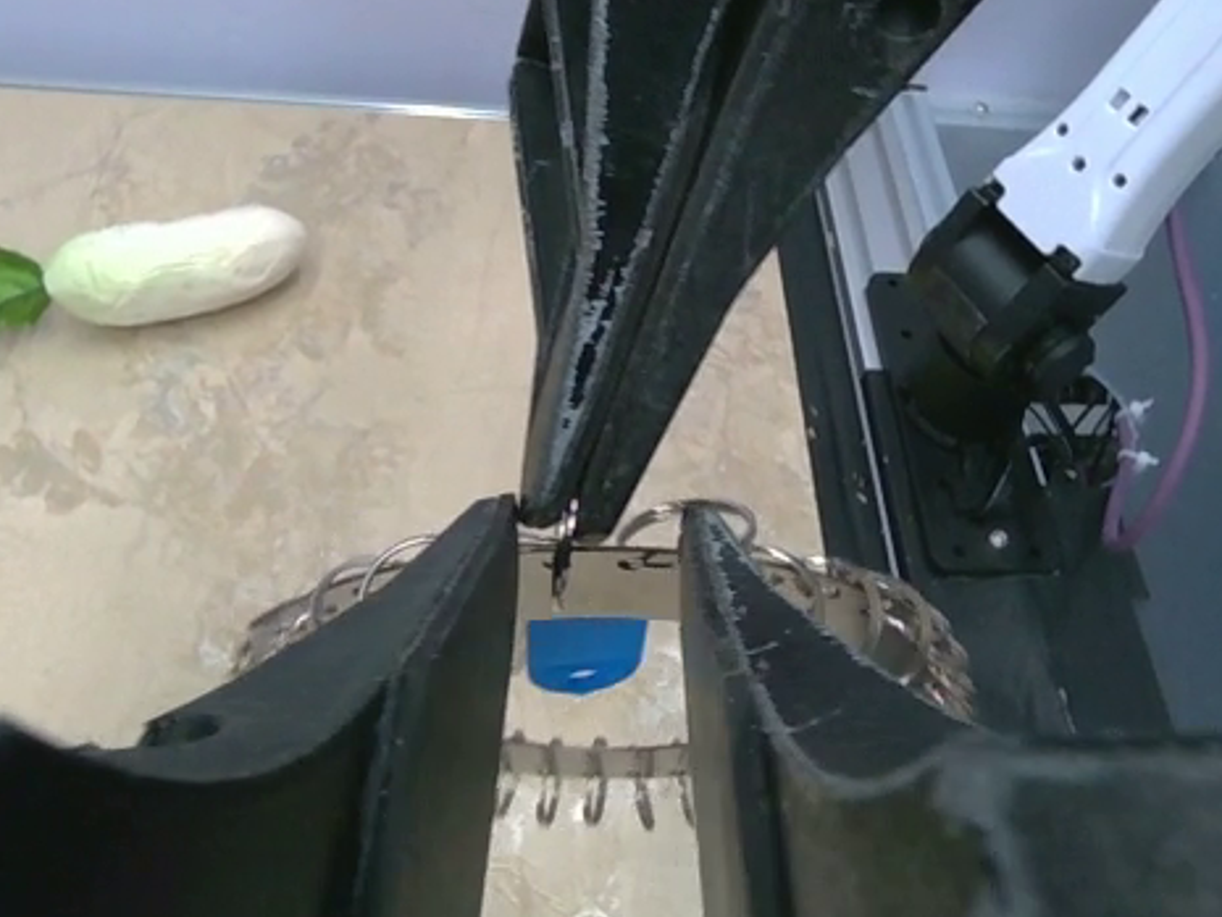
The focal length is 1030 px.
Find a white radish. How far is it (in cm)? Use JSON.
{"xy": [158, 269], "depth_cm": 52.6}
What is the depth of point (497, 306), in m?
0.594
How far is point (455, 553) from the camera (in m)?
0.120
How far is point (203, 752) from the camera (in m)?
0.064
